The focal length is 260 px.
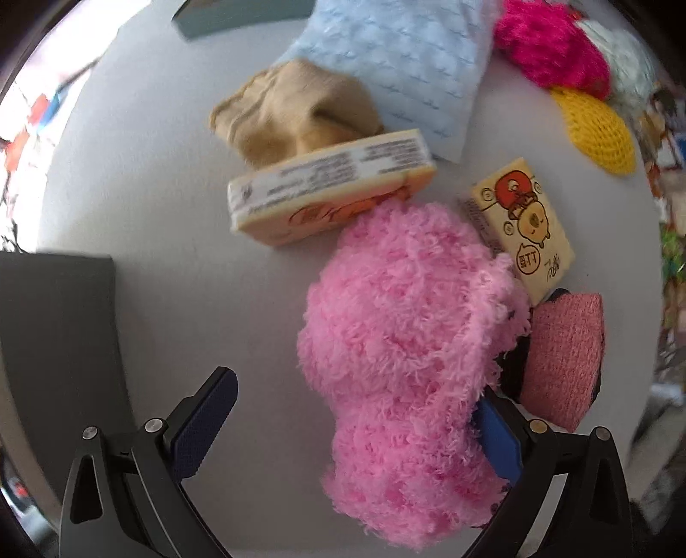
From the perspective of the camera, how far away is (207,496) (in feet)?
0.421

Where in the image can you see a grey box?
[56, 344]

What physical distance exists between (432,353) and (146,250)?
159 millimetres

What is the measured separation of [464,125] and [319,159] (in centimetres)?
11.3

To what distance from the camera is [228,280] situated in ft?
0.415

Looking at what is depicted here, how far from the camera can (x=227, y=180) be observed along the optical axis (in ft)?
0.409

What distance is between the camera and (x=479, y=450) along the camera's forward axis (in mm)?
75

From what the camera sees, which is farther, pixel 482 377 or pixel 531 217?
pixel 531 217

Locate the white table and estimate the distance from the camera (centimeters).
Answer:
(172, 172), 12.3 centimeters

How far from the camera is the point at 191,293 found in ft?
0.413

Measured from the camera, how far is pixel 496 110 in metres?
0.129

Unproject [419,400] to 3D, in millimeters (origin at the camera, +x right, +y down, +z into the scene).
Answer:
(24, 36, 79)

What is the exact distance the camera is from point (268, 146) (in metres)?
0.104

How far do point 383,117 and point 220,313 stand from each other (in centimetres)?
13.9

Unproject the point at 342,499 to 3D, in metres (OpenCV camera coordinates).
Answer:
(-0.001, 0.088, 0.087)

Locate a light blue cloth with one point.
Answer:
[395, 56]

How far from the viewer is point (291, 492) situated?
0.131m

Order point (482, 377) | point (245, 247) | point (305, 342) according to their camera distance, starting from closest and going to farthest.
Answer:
point (482, 377) < point (305, 342) < point (245, 247)

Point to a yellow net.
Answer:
(596, 129)

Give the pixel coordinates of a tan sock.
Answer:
(296,116)

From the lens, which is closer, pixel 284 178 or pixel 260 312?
pixel 284 178

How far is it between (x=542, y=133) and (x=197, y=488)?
0.364 meters
